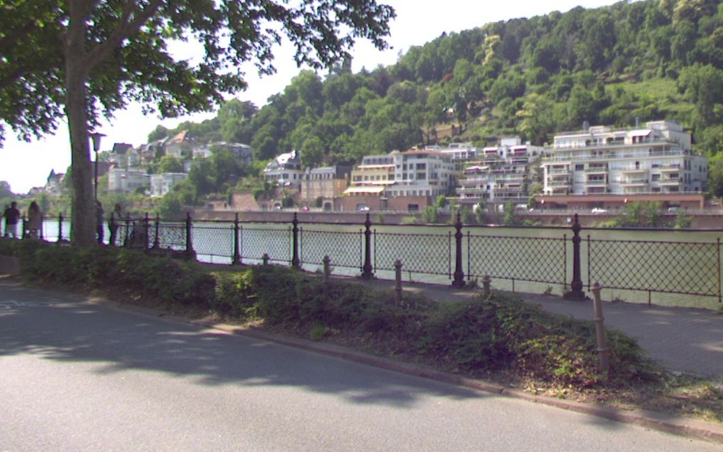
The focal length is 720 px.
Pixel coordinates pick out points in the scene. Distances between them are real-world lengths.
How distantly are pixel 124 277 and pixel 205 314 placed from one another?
8.87 feet

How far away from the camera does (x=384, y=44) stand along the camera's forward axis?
71.2ft

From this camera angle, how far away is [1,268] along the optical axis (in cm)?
1827

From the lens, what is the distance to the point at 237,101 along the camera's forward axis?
30.2 meters

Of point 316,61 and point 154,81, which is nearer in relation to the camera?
point 316,61

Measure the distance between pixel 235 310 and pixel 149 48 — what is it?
2433 cm

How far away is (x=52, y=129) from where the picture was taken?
4511 cm

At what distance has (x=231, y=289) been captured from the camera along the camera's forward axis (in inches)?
407

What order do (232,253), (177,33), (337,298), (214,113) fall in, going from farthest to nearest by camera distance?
(214,113) → (177,33) → (232,253) → (337,298)

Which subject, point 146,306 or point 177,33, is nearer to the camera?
point 146,306

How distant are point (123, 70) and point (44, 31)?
130 inches

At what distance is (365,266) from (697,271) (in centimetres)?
695

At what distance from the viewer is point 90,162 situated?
20.5 metres

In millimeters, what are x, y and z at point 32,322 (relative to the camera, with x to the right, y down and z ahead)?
(-4472, 1269, 10812)

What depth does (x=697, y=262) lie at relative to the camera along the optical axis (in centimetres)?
925

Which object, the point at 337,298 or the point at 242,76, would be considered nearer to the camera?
the point at 337,298

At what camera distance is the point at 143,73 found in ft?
96.0

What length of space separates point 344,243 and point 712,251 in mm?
7726

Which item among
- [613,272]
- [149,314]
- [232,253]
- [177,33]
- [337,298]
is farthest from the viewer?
[177,33]

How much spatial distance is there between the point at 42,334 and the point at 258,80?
16.4 m

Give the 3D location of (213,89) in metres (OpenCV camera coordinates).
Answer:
(-5.79, -5.35, 29.69)

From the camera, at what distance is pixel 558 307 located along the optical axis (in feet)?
33.8

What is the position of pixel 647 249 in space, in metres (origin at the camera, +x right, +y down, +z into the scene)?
(4.02, 0.34, 9.67)
